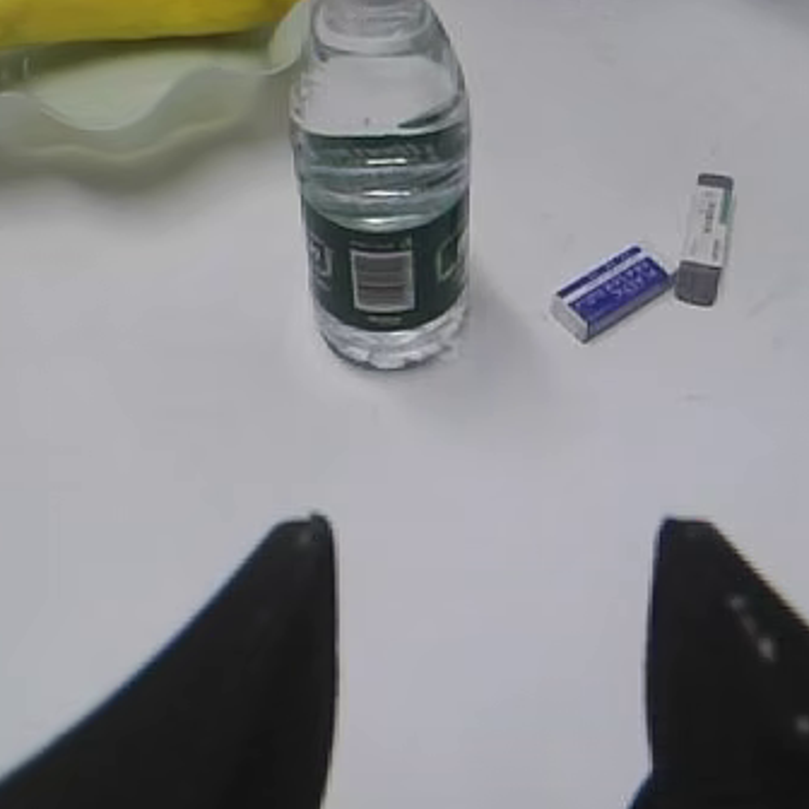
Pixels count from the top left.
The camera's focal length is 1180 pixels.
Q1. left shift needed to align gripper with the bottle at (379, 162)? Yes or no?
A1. yes

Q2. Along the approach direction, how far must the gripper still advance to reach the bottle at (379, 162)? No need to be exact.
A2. 25 centimeters

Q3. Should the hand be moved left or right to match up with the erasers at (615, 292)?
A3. right

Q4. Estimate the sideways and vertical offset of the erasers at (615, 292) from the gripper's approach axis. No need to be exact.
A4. right: 5 centimeters, down: 9 centimeters

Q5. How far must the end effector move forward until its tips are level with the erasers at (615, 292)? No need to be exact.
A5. 32 centimeters

